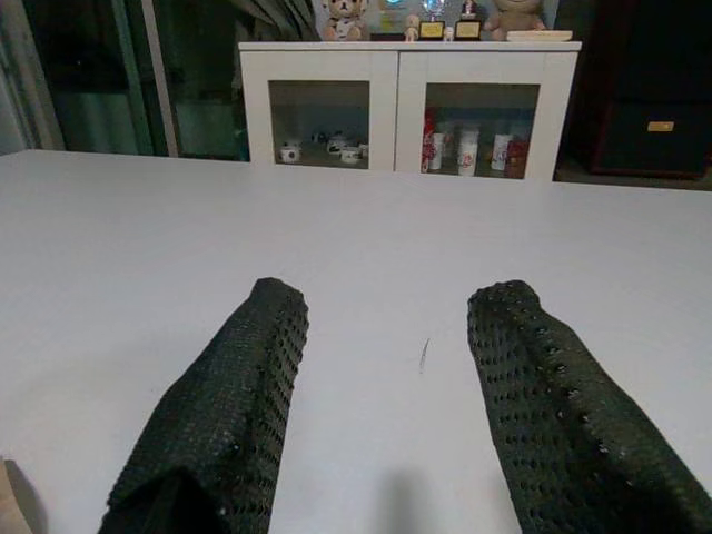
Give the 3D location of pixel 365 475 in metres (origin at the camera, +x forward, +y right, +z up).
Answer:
(0.176, 0.004, -0.084)

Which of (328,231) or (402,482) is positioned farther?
(328,231)

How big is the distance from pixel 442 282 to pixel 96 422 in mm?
220

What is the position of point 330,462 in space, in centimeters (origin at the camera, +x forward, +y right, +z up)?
(18.1, -1.0, -8.1)

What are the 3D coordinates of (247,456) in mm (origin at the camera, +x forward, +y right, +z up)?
(61, -15, -27)

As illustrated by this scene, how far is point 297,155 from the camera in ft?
3.27

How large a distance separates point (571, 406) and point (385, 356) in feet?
0.59

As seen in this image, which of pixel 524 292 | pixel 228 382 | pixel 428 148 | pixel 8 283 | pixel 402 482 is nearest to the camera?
pixel 228 382

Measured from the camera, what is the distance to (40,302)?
0.30 meters

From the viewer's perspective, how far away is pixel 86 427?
0.650 feet

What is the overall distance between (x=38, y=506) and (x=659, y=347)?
30.1 cm

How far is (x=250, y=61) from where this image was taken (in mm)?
893

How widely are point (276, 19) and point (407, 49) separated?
0.41 meters

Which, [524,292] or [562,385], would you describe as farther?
[524,292]

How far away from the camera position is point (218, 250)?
0.37m

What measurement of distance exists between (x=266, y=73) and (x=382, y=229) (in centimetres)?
63.5

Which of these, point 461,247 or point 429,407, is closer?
point 429,407

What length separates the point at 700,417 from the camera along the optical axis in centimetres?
20.2

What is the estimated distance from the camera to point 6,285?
317mm

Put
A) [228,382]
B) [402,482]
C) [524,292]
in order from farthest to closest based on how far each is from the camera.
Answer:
[402,482]
[524,292]
[228,382]

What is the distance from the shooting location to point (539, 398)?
69mm

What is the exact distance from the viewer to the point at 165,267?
341mm

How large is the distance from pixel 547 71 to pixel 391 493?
2.829 feet
